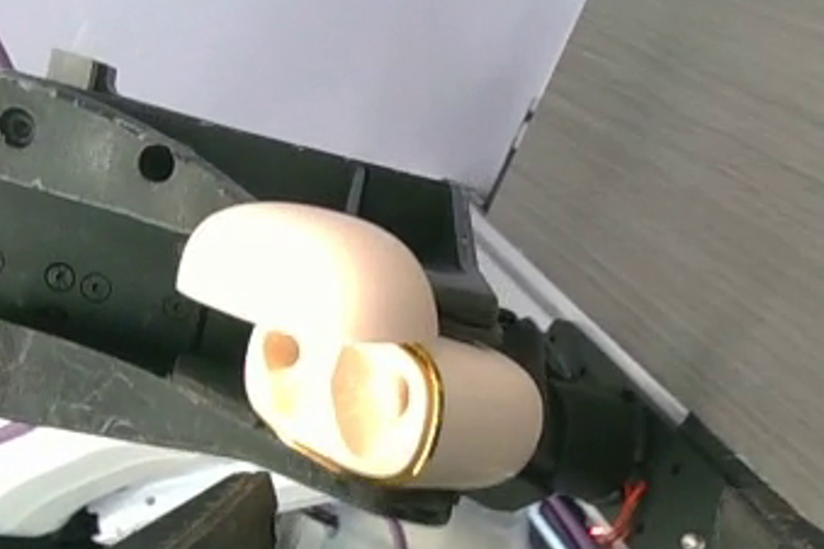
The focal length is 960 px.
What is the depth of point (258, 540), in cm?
14.2
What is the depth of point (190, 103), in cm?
64.0
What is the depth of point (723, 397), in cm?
49.8
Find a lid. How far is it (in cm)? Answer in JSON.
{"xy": [319, 275], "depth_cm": 12.9}
